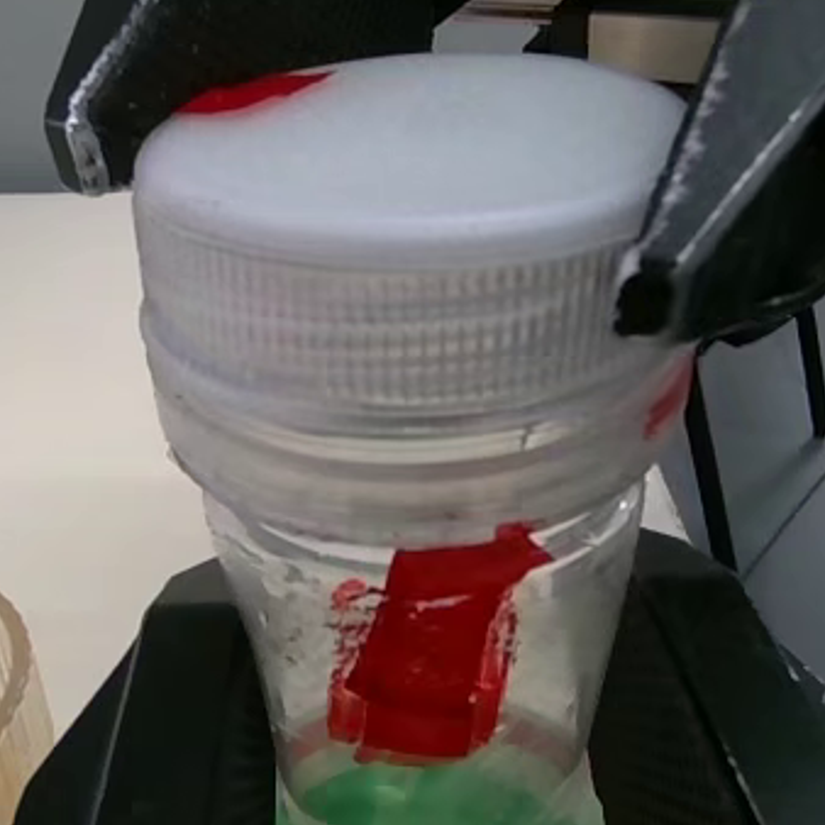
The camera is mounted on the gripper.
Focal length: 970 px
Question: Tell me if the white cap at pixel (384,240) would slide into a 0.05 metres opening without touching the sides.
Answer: yes

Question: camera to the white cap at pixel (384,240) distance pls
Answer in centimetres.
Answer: 5.1 centimetres

